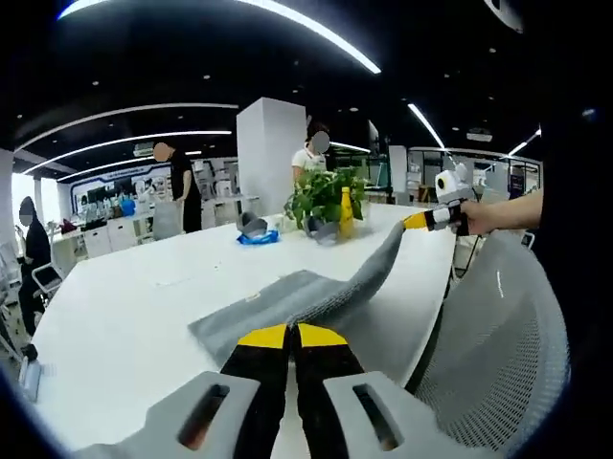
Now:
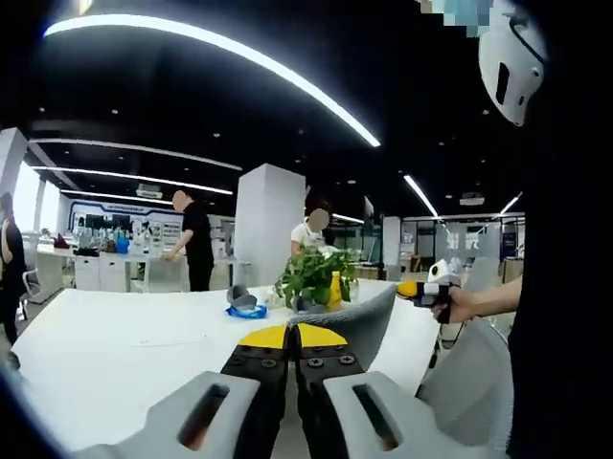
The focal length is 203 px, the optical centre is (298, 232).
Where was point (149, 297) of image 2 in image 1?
[160, 243]
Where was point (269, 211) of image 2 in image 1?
[271, 144]
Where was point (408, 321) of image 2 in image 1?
[422, 241]
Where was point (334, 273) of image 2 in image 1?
[344, 189]
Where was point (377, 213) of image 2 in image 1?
[382, 138]
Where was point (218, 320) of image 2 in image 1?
[230, 250]
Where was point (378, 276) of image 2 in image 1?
[387, 201]
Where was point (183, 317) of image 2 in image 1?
[194, 254]
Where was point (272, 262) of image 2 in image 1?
[279, 193]
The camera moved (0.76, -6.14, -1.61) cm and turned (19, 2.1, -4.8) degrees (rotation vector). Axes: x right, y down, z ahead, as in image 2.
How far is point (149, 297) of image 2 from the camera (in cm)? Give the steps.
Match in image 1: (160, 243)
Lens distortion: too large to triangulate
Depth by eye ≈ 79.3 cm
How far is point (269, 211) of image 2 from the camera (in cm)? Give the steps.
Match in image 1: (271, 144)
Lens distortion: too large to triangulate
Depth by eye ≈ 371.9 cm
